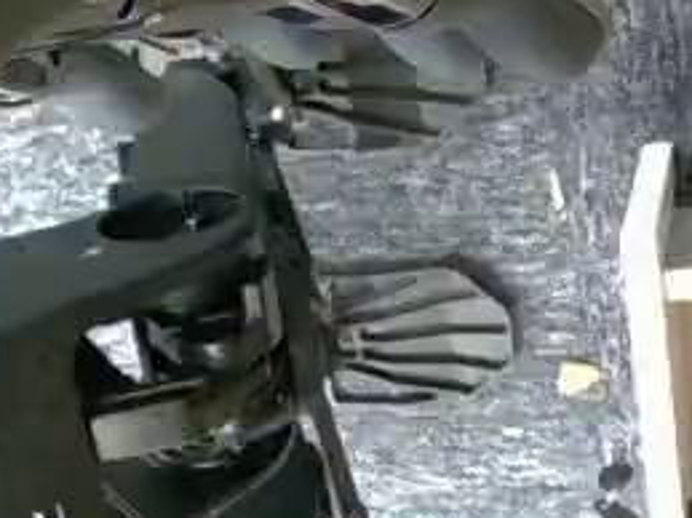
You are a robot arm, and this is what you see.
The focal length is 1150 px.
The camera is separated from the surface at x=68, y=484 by 312 mm.
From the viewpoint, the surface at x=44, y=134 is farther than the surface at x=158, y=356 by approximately 492 mm.
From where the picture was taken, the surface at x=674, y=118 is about 676 mm away.
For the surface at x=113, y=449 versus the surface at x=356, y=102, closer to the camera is the surface at x=113, y=449.
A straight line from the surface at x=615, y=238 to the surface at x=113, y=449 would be 463 mm long.
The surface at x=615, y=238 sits 717 mm from the camera.
